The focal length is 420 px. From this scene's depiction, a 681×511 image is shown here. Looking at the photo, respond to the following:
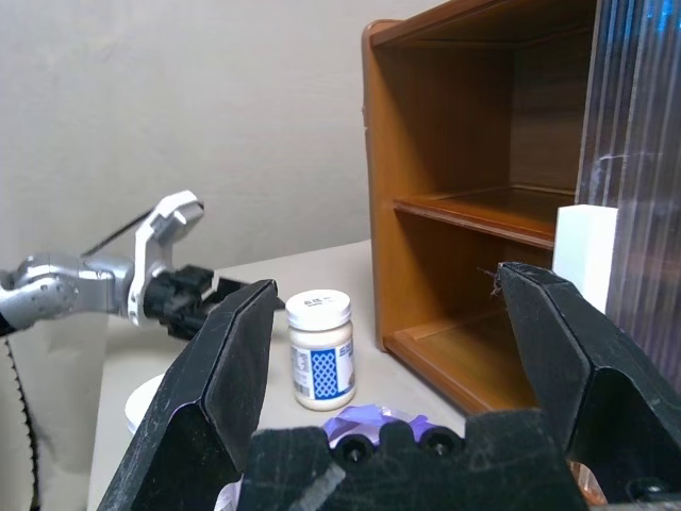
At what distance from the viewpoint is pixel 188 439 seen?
65 millimetres

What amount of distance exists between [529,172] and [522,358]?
0.393 metres

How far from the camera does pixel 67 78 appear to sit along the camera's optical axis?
2.563ft

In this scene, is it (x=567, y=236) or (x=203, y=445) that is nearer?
(x=203, y=445)

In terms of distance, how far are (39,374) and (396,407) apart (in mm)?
883

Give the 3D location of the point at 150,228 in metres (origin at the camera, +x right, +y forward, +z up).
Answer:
(-0.179, 0.393, 0.026)

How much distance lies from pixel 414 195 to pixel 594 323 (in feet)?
1.107

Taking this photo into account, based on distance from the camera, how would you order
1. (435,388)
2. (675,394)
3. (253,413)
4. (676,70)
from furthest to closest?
(435,388)
(676,70)
(253,413)
(675,394)

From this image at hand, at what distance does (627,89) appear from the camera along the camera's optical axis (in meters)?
0.187

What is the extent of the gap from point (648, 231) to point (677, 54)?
0.253 ft

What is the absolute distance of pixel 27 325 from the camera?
393 mm

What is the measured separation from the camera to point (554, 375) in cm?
7.6

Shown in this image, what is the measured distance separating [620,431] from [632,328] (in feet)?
0.585

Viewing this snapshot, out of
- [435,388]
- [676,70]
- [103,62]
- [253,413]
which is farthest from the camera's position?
[103,62]

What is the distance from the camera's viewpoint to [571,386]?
0.070 metres

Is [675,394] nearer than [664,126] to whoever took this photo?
Yes

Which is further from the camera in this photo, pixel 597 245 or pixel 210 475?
pixel 597 245

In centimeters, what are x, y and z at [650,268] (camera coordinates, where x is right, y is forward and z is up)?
(15.1, 19.9, -0.7)

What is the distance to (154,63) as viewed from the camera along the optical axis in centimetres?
82.8

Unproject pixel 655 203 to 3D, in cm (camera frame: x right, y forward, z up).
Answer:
(15.0, 19.4, 2.4)

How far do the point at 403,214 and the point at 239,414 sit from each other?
1.118 ft

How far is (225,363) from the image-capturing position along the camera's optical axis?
7.3 centimetres

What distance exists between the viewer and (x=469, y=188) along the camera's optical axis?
43.3 cm
